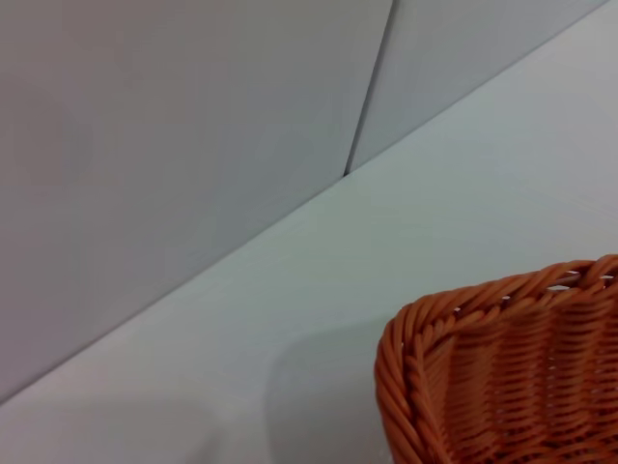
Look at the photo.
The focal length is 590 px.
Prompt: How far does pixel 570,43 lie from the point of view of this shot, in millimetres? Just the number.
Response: 495

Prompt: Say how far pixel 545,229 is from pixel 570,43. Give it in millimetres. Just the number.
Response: 216

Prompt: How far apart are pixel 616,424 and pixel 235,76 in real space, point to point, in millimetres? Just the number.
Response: 238

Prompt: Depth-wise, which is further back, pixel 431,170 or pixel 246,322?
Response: pixel 431,170

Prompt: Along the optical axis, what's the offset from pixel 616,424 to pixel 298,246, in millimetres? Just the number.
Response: 53

